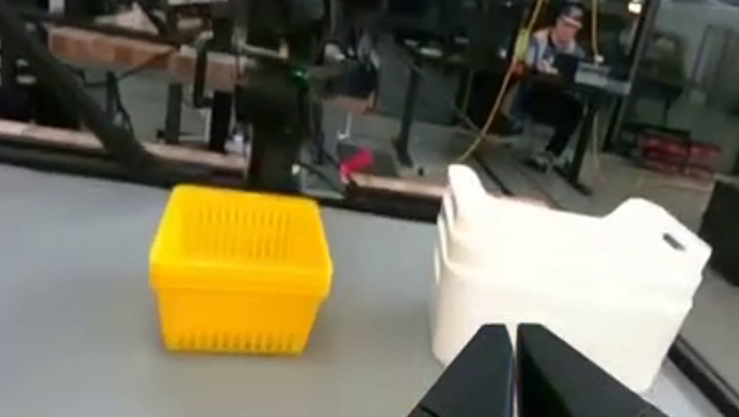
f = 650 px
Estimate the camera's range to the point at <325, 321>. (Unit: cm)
Approximately 51.4 centimeters

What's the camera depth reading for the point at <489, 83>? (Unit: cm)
Approximately 387.7 centimeters

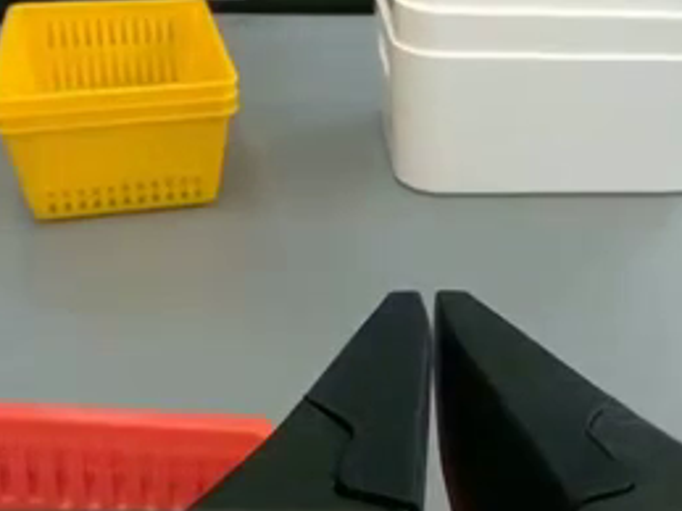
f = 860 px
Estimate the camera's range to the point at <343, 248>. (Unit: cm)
Approximately 41.2 centimeters

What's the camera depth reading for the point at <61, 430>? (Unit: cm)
Approximately 21.9 centimeters

